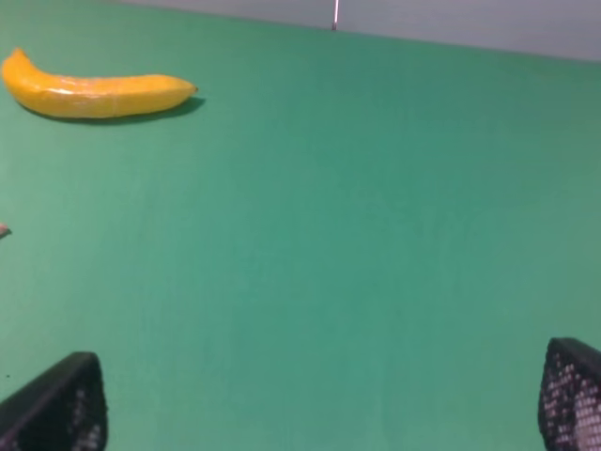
The point at (334,285) is how far from the camera?
Answer:
Around 426mm.
What's the length of the vector from the point at (16,61) to the point at (334,285)?
Answer:
Roughly 377mm.
Depth estimate for the point at (16,61), please.
Answer:
Roughly 544mm.
Need depth of the point at (540,230) from the camera.
Answer:
Its depth is about 467mm.
Next, the distance between the point at (524,170) and the point at (151,175).
Answer:
Approximately 333mm.
Estimate how far from the lens the point at (151,175) is.
Answer:
Approximately 497mm.
Need depth of the point at (524,170) from the camera.
Answer:
Close to 514mm.
